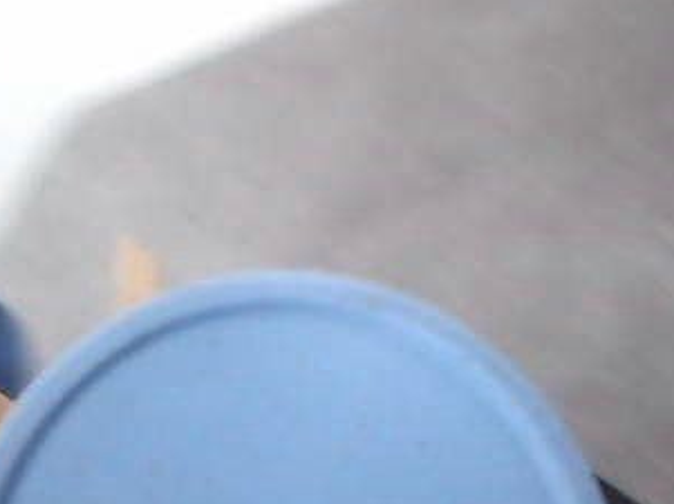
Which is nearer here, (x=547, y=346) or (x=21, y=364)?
(x=21, y=364)

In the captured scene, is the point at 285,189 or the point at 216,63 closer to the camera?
the point at 285,189

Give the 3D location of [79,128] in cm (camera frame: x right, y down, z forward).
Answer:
(-26.6, -12.8, 103.5)

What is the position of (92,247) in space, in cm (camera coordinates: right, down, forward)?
(-20.4, -0.4, 83.6)

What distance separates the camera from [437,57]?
655mm

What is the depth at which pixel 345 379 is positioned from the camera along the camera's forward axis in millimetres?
89

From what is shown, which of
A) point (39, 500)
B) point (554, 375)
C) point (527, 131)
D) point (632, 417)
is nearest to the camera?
point (39, 500)

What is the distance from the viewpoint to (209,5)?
89.6 centimetres

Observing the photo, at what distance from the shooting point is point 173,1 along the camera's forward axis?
90.8 centimetres

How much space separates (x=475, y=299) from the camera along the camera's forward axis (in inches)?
19.49

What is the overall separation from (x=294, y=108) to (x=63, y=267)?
256mm

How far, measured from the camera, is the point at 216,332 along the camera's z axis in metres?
0.09

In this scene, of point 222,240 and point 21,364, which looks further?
point 222,240

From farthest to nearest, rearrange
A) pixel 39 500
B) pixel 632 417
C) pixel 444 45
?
pixel 444 45 → pixel 632 417 → pixel 39 500

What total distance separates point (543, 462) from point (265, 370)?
25mm

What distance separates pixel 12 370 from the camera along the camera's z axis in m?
0.40

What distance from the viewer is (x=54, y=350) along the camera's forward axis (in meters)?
0.77

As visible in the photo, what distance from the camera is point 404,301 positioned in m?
0.09

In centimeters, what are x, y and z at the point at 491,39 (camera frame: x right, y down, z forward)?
(9.4, -13.0, 62.6)

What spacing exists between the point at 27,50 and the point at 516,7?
22.47 inches

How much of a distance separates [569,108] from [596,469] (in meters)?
0.21

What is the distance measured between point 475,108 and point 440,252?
104 millimetres

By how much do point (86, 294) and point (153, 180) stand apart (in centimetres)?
11.4
